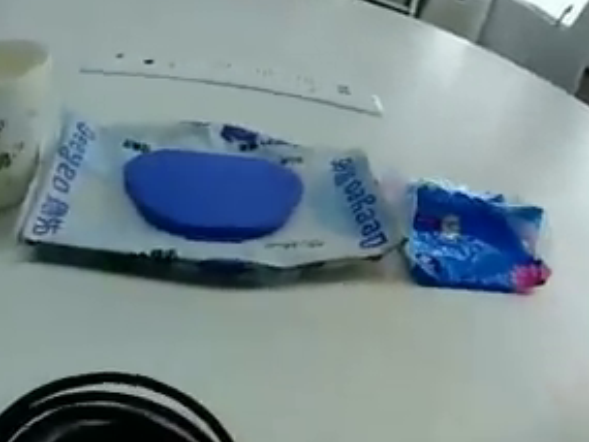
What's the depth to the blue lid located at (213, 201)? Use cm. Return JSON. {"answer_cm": 24.5}
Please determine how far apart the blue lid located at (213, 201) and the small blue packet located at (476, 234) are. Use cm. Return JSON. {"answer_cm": 18.8}
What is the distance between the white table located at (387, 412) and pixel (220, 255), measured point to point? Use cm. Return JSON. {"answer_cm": 11.3}
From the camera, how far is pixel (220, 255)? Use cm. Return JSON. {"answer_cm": 21.9}
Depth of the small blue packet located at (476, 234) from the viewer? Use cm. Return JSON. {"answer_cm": 30.2}
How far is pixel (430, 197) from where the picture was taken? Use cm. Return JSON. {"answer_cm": 28.2}
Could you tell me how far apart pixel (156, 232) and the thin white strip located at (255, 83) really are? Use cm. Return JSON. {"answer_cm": 22.2}
